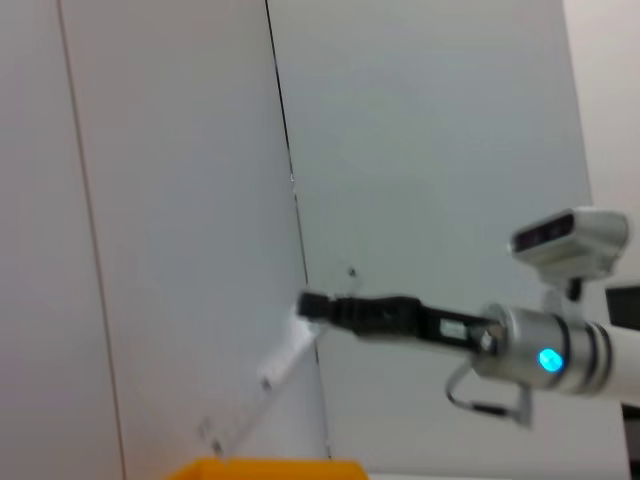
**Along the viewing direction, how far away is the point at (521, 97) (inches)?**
I'd say 30.7 in.

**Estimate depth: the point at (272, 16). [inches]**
36.4 in or so.

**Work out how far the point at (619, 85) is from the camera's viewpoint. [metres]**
Around 2.336 m.

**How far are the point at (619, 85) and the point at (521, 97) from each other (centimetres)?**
184.4 cm

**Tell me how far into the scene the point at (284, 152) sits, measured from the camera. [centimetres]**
91.6 cm from the camera.

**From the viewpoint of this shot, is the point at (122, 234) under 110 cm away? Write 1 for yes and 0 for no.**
1

